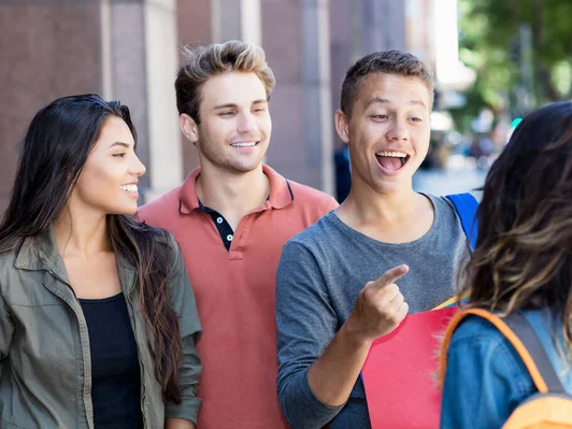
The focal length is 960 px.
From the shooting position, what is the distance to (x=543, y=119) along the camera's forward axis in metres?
2.09

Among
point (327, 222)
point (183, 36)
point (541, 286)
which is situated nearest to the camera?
point (541, 286)

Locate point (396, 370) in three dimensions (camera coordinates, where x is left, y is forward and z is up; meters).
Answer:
(-0.33, 2.84, -0.46)

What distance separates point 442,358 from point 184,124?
89.4 inches

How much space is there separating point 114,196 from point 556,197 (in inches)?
71.9

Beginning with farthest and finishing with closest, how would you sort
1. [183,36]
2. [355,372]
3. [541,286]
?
[183,36] → [355,372] → [541,286]

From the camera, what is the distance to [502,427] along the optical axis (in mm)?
1912

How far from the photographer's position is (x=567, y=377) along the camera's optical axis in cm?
194

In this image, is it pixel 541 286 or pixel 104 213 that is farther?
pixel 104 213

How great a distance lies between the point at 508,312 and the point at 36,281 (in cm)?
184

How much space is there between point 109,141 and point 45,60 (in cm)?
333

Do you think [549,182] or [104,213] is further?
[104,213]

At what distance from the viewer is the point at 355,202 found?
10.7 feet

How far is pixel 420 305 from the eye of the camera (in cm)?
303

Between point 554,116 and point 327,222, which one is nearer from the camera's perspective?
point 554,116

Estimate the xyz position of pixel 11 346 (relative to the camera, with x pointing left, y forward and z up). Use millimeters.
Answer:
(929, 3242, -447)

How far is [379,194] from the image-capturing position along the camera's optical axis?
127 inches

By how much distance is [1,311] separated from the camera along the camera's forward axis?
3.20m

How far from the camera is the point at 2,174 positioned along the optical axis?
21.6 ft

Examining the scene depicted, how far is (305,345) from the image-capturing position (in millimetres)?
2906

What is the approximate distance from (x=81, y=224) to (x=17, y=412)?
0.71 metres

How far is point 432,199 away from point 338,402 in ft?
2.78

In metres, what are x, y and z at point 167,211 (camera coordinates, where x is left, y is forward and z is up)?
(0.48, 3.90, 0.01)
